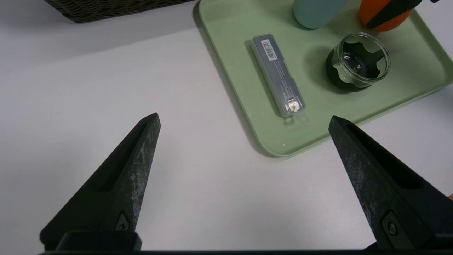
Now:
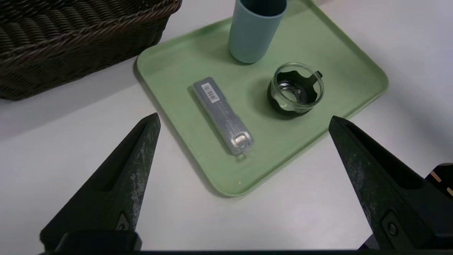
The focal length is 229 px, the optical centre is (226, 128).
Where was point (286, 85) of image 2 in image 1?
[347, 57]
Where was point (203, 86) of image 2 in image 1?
[262, 42]
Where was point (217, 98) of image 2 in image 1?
[275, 57]
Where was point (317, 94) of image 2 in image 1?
[380, 71]
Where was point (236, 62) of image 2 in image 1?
[298, 25]
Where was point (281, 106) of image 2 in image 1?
[340, 76]
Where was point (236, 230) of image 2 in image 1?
[274, 189]
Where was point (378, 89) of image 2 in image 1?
[441, 81]
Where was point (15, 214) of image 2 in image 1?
[71, 129]
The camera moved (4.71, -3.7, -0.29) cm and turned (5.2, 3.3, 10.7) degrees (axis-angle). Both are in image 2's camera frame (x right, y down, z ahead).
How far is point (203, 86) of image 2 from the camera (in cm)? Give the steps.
Same point in image 1: (262, 42)
Lens distortion: small
With the camera's turn undone = (262, 42) rotated by (-5.2, -3.3, -10.7) degrees = (234, 62)
Disparity in x = 234 - 203 = 31 px
Pixels from centre = 234 - 226 = 8 px
Depth = (focal length * move right - pixels from centre * move ahead) / disparity = (229 * 4.71 - 8 * (-0.29)) / 31 = (1078.59 - (-2.32)) / 31 = 1080.91 / 31 = 34.9 cm
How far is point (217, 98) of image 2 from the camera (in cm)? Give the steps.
Same point in image 1: (275, 57)
Lens distortion: small
With the camera's turn undone = (275, 57) rotated by (-5.2, -3.3, -10.7) degrees = (249, 73)
Disparity in x = 249 - 217 = 32 px
Pixels from centre = 249 - 226 = 23 px
Depth = (focal length * move right - pixels from centre * move ahead) / disparity = (229 * 4.71 - 23 * (-0.29)) / 32 = (1078.59 - (-6.67)) / 32 = 1085.26 / 32 = 33.9 cm
